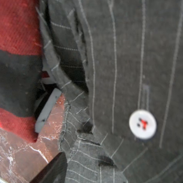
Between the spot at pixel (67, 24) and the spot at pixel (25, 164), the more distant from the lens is the spot at pixel (25, 164).
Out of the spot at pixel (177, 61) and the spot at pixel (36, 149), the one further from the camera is the spot at pixel (36, 149).
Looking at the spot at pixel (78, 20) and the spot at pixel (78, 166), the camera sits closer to the spot at pixel (78, 20).
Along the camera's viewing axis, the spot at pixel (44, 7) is 6.8cm out.
